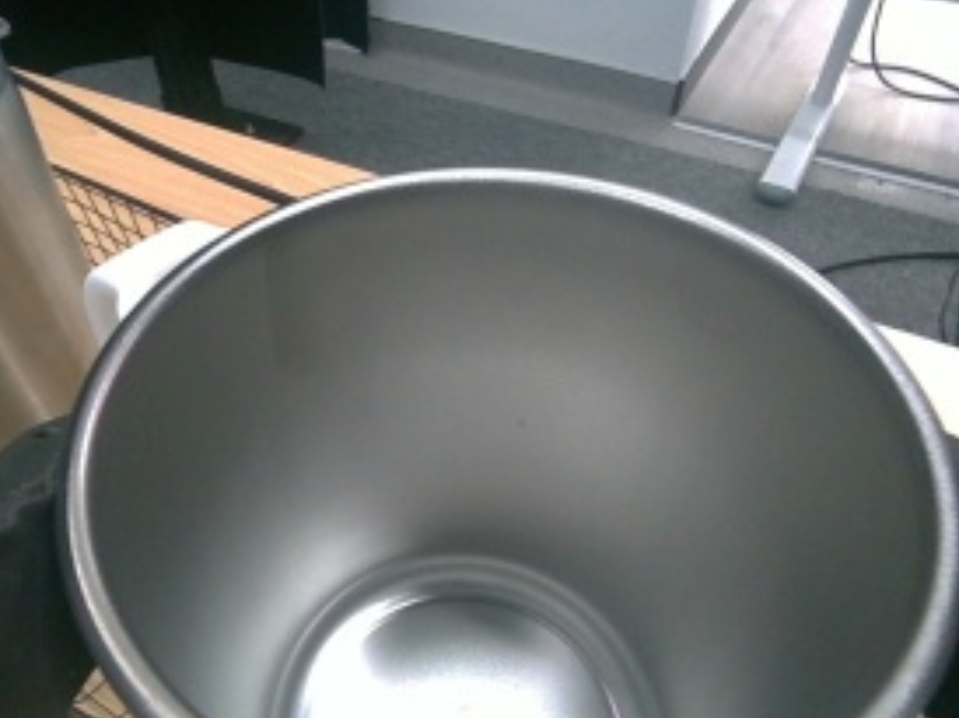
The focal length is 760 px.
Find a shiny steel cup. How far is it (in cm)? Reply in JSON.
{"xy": [516, 544], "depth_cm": 11.9}
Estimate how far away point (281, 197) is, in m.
0.412
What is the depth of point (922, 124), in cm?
160.0
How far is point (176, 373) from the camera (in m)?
0.082
